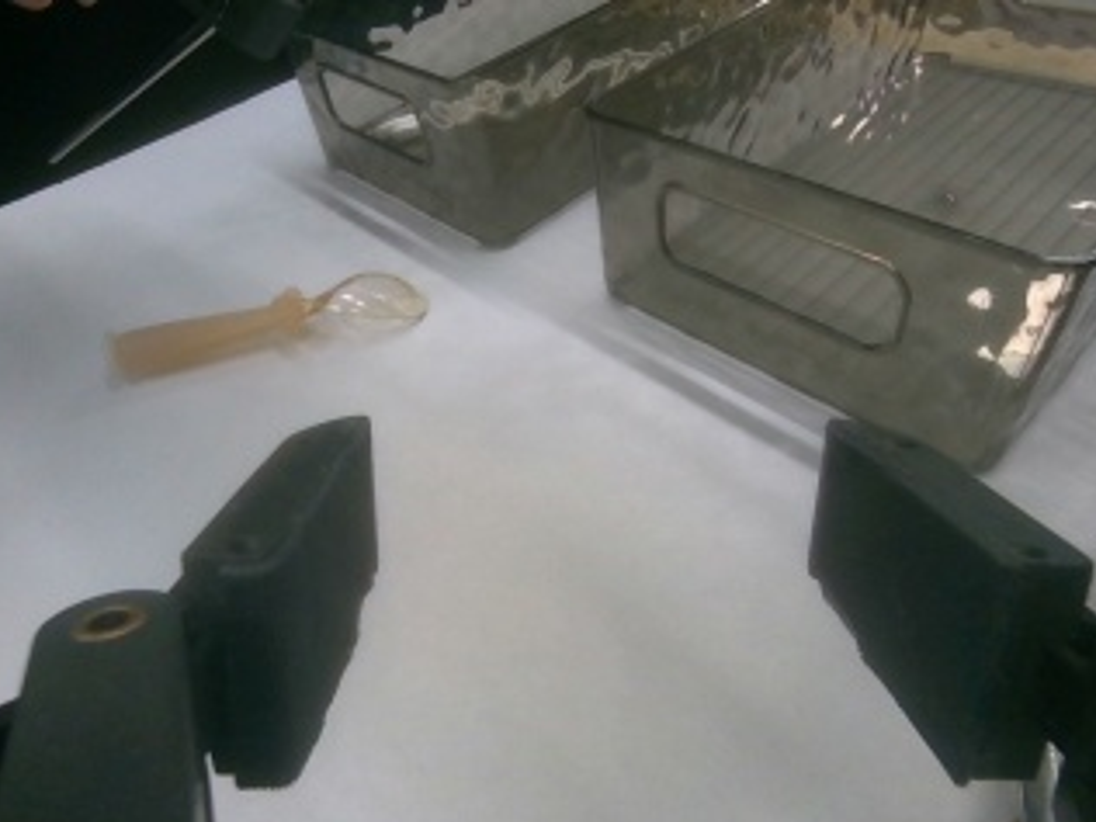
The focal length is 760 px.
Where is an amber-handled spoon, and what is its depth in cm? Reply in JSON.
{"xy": [372, 303], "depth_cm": 32.1}
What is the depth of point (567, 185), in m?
0.340
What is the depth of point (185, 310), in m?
0.336
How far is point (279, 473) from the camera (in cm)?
8.3
